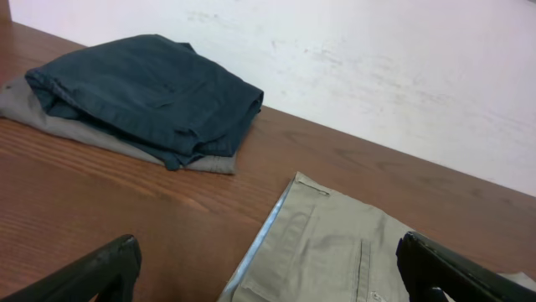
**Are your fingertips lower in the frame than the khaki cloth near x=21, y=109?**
yes

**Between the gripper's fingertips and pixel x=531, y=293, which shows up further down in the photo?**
pixel x=531, y=293

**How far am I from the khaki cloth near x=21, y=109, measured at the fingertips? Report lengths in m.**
0.382 m

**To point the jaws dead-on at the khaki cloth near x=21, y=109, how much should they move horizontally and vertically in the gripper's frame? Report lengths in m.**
left by 0.297 m, down by 0.024 m

